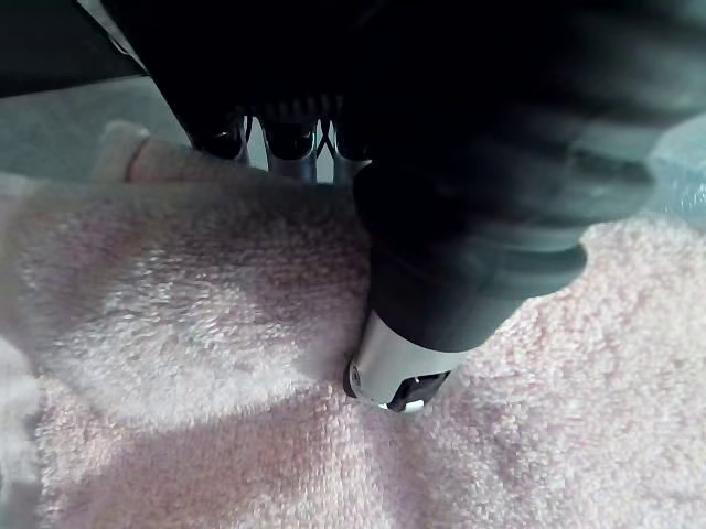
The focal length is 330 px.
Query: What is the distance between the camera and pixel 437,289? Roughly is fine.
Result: Around 6cm
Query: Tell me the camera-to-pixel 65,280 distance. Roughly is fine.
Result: Around 11cm
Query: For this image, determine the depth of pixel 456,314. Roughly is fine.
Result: Around 7cm
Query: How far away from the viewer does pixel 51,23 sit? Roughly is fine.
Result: Around 17cm
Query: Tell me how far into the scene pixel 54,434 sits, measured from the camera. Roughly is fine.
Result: Around 11cm
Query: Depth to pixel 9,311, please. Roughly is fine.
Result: Around 11cm
